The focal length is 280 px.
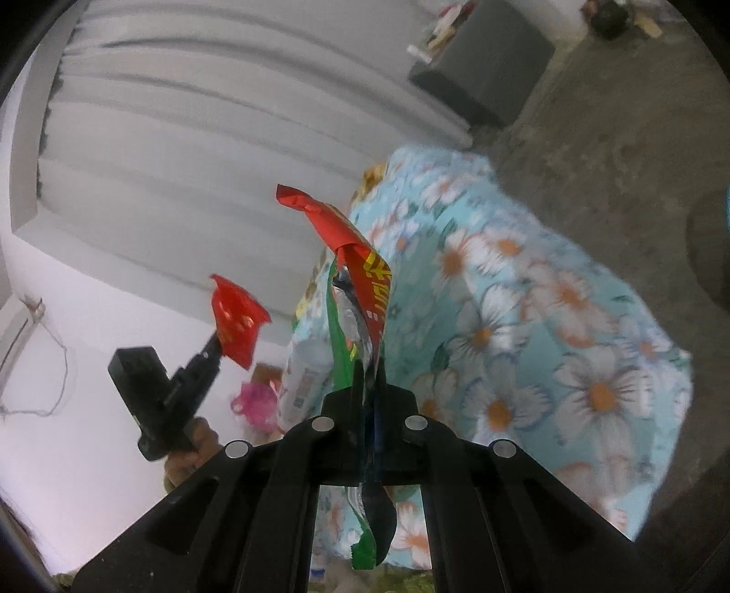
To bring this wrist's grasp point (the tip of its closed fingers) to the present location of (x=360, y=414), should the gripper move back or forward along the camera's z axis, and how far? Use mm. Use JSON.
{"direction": "back", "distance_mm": 43}

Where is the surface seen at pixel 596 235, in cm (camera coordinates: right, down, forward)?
(55.5, -16.1, 50.7)

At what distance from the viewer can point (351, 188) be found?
1152 mm

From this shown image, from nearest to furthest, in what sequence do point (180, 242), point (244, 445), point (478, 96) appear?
point (244, 445)
point (478, 96)
point (180, 242)

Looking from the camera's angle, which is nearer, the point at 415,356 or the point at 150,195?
the point at 415,356

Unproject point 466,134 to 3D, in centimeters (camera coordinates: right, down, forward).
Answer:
(43.4, -74.9, 104.5)

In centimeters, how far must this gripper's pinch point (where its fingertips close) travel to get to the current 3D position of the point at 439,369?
7.9

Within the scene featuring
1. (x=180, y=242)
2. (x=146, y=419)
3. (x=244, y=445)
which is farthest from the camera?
(x=180, y=242)

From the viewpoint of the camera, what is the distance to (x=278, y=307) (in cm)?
144.6

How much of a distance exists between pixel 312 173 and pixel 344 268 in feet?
3.67

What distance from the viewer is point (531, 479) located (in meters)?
0.05

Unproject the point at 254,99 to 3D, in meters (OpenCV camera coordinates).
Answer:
(-0.465, -0.806, 0.833)

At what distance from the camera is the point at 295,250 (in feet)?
4.22

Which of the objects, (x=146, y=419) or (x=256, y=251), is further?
(x=256, y=251)

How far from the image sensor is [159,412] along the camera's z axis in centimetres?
19.0

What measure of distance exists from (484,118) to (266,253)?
1146 millimetres

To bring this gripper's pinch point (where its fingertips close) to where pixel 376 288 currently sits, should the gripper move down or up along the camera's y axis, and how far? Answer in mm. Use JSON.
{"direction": "up", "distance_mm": 42}

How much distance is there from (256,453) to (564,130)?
1.03 meters

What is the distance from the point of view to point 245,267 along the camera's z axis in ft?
4.19

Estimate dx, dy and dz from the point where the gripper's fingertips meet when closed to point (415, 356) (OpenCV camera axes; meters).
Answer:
(0.035, 0.008, 0.089)

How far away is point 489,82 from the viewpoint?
72.9 cm

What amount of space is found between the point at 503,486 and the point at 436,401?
13.2 centimetres

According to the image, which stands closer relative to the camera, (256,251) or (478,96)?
(478,96)

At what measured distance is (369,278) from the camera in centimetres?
12.9

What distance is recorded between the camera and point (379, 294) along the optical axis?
0.416ft

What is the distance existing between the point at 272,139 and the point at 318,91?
0.28 metres

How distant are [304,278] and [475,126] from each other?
110.1 cm
